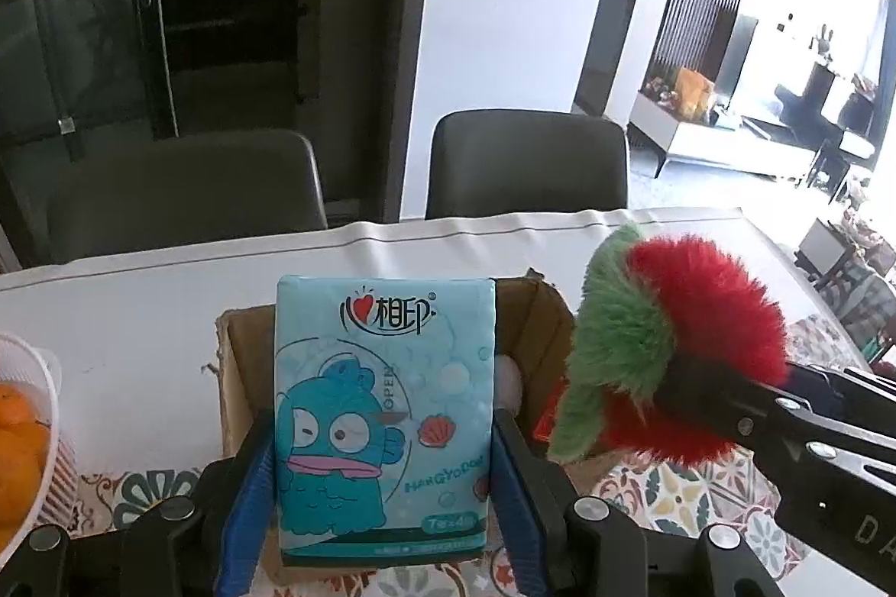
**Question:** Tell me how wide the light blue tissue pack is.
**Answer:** 1.9 in

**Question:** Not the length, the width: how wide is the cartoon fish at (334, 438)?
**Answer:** 1.1 in

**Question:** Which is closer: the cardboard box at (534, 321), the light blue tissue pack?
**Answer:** the light blue tissue pack

